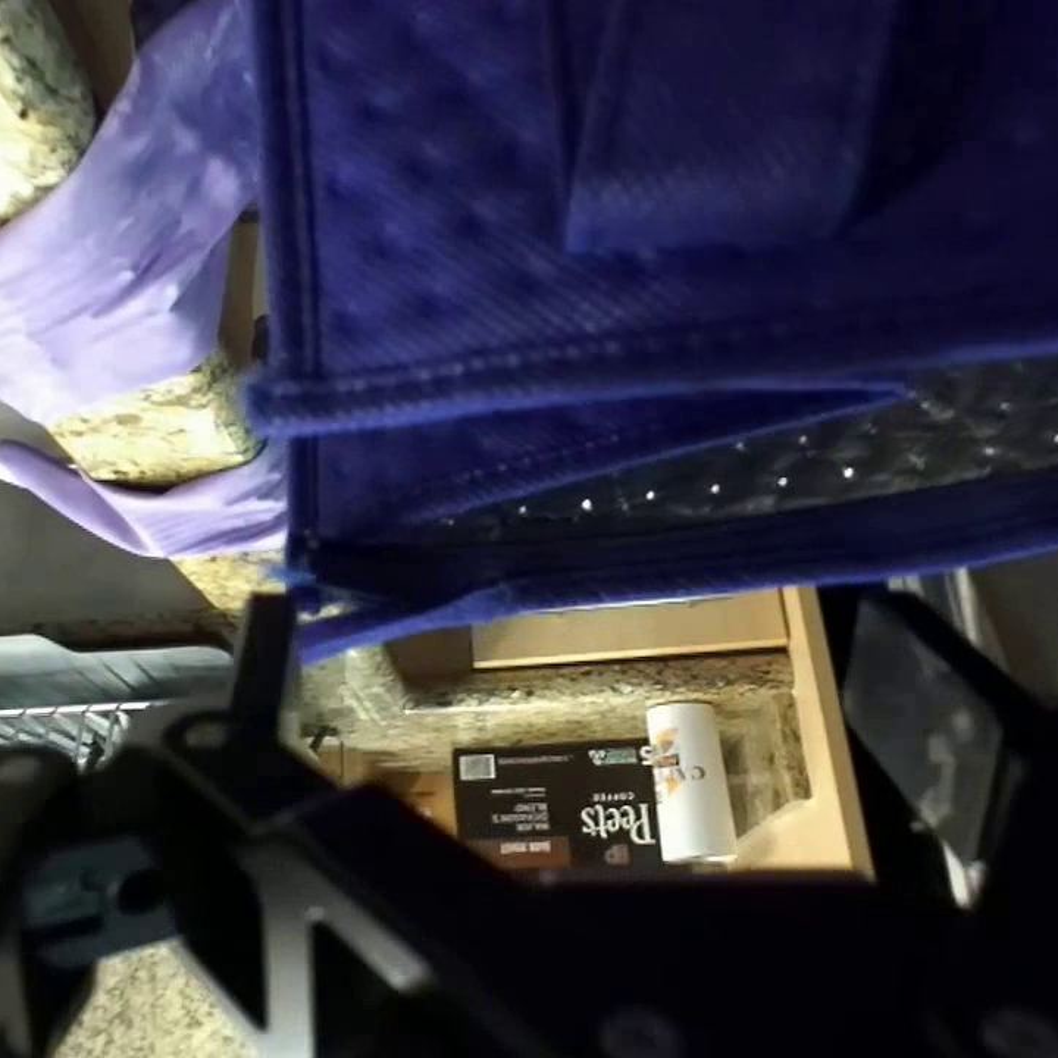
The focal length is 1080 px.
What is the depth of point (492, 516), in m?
0.224
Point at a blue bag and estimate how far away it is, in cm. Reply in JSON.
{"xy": [434, 234], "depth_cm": 15.4}
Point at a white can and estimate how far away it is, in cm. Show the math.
Position in the image: (686, 778)
Opposite edges: (655, 786), (726, 777)
Apparent size = sqrt((726 - 655)**2 + (786 - 777)**2) = 72 px
Actual size ~ 6.9 cm
Depth = focal length * actual size / apparent size = 1080 * 6.9 / 72 = 103.5 cm
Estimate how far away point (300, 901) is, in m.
0.092
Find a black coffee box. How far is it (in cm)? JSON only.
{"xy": [560, 810], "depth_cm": 118.2}
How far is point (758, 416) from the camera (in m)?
0.199
